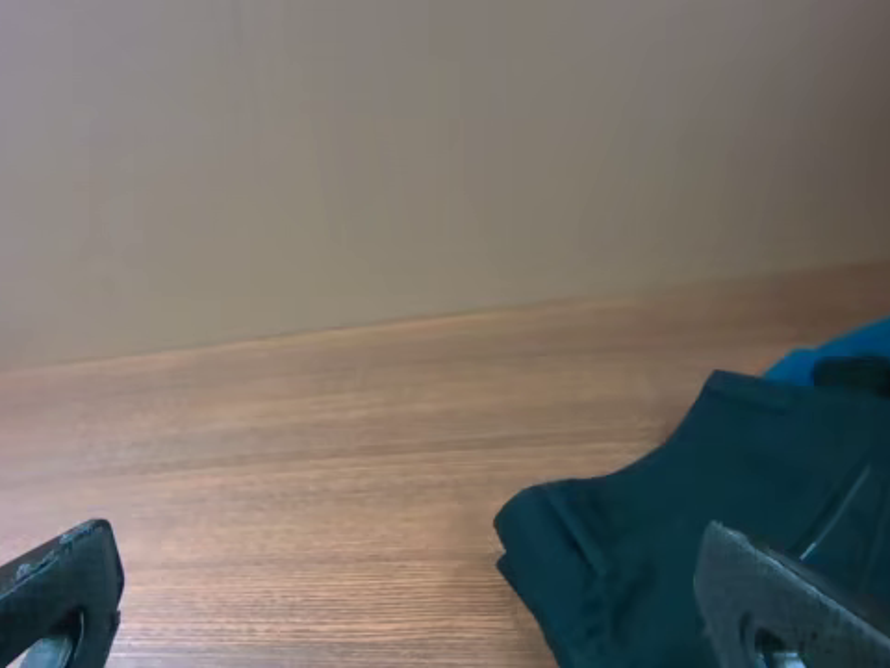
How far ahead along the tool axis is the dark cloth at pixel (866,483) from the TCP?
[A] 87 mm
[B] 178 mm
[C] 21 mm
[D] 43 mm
B
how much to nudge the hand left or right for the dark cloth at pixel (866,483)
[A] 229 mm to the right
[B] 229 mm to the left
A
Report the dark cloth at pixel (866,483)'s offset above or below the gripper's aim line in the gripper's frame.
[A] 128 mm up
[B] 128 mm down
B
